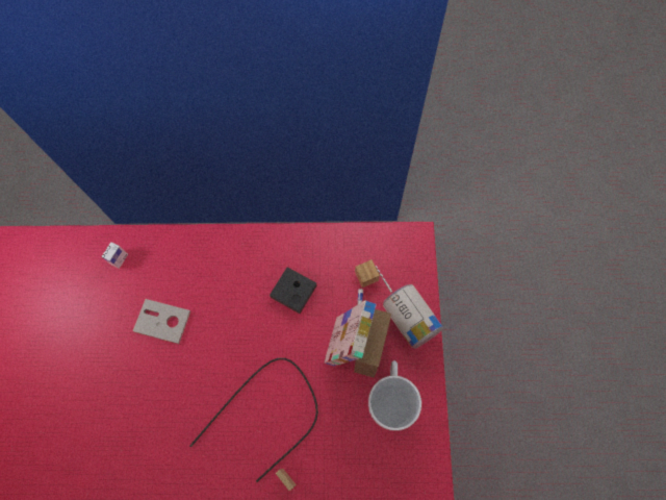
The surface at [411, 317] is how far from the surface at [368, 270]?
137 millimetres
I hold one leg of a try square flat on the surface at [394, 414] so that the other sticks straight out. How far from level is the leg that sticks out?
90°
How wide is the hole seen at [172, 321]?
26 millimetres
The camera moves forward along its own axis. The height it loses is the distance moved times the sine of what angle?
70°
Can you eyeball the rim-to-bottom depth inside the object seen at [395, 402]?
82 millimetres
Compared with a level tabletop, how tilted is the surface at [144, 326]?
1°
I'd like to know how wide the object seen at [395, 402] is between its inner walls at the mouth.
88 millimetres
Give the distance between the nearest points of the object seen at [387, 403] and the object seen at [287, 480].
184 millimetres
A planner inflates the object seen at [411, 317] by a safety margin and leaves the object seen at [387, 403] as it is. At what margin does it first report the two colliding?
46 millimetres
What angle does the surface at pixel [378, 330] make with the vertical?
90°
